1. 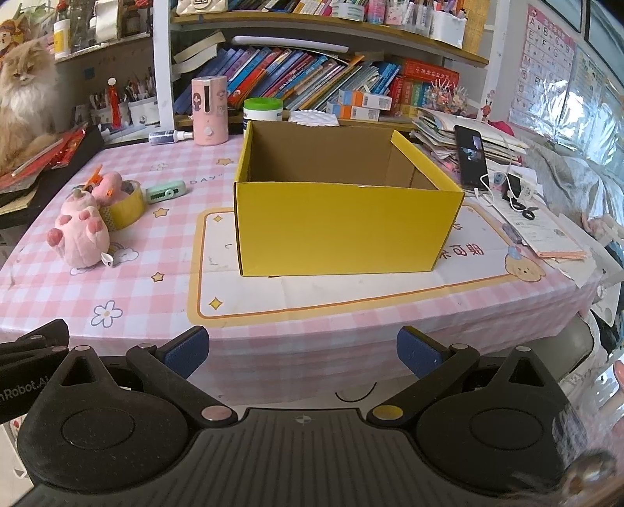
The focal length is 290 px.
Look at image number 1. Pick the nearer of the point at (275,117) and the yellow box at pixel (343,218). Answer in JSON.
{"value": "yellow box at pixel (343,218)"}

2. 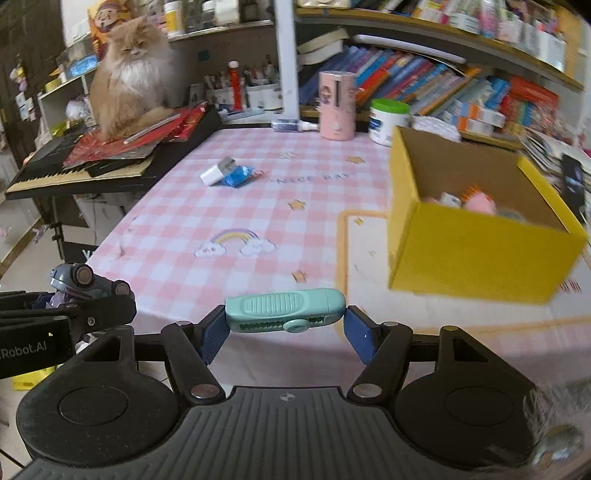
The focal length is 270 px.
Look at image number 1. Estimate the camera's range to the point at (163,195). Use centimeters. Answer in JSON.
{"value_cm": 42.7}

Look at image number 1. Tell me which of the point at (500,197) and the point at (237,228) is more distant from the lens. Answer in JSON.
{"value": "point at (500,197)"}

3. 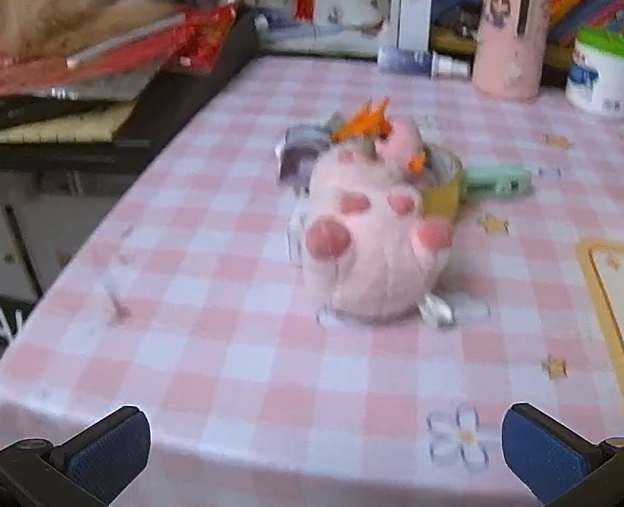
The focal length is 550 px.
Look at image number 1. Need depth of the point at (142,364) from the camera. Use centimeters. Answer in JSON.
{"value_cm": 7.1}

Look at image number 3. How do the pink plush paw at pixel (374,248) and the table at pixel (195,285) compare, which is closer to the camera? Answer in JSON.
{"value": "pink plush paw"}

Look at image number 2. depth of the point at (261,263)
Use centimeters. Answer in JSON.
{"value_cm": 32.8}

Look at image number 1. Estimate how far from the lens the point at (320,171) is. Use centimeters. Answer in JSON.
{"value_cm": 46.4}

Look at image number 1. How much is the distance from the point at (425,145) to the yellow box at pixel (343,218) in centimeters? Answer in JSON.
{"value_cm": 58.8}

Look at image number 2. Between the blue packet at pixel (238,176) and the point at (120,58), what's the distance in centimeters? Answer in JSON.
{"value_cm": 49.6}

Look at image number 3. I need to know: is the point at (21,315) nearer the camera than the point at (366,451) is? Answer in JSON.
{"value": false}

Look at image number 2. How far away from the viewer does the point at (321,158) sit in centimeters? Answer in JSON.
{"value_cm": 53.4}

